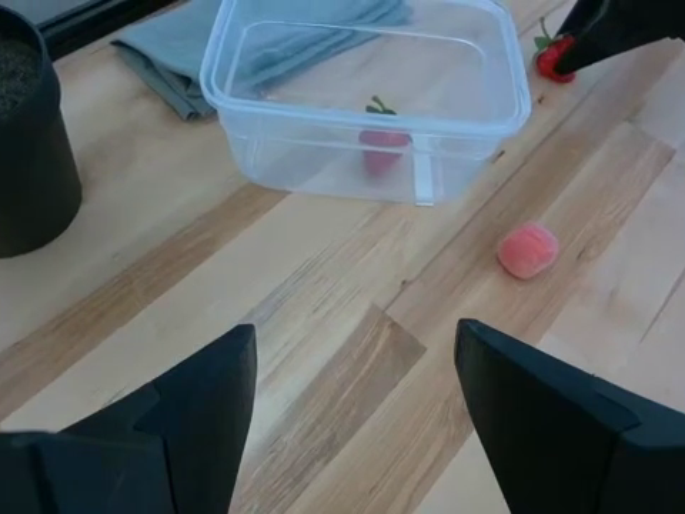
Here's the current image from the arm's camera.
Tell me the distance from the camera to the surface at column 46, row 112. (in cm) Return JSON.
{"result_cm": 21.6}

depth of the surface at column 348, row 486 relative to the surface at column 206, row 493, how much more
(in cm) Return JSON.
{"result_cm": 15.2}

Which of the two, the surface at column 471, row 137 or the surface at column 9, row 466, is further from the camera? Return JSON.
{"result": "surface at column 471, row 137"}

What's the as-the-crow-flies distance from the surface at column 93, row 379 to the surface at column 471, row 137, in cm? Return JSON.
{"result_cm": 23.3}

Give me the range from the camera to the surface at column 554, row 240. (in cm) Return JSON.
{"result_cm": 28.5}

